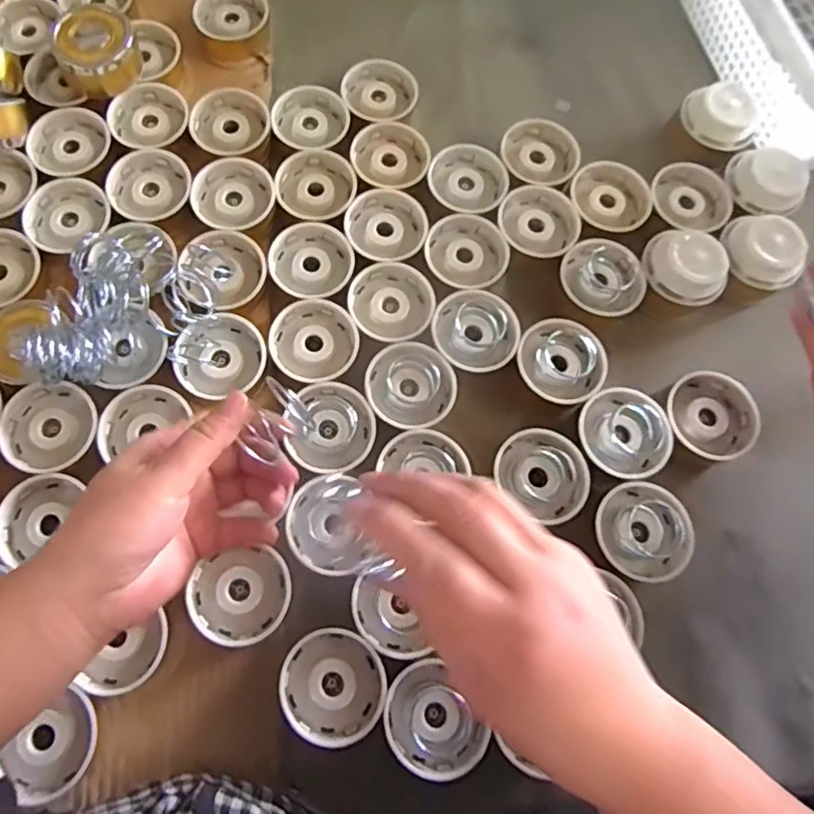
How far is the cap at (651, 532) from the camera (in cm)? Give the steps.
Endpoints: (644, 481), (645, 583)
Real size ≈ 7.3 cm
Size in the image = √((645 - 644)² + (583 - 481)²) = 102 px
Focal length ≈ 620 px
Depth = focal length · real size / size in the image = 620 · 7.3 / 102 = 44.4 cm
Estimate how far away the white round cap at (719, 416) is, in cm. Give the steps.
Endpoints: (667, 416), (760, 416)
Real size ≈ 7.1 cm
Size in the image = 760 - 667 = 93 px
Depth = focal length · real size / size in the image = 620 · 7.1 / 93 = 47.3 cm
